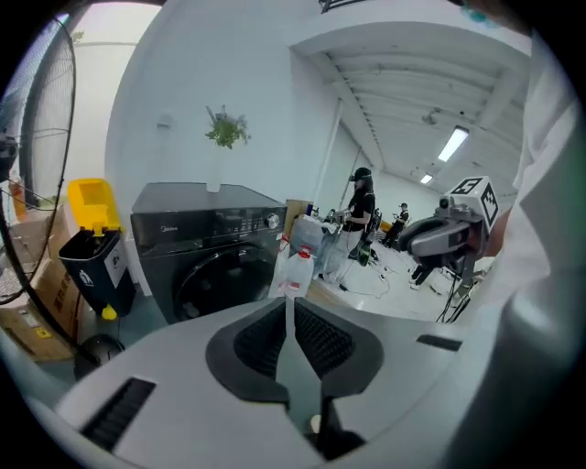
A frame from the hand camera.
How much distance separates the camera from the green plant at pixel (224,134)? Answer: 1.5 feet
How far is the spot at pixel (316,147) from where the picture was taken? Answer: 5.6 feet
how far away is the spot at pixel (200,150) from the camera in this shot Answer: 2.6 feet
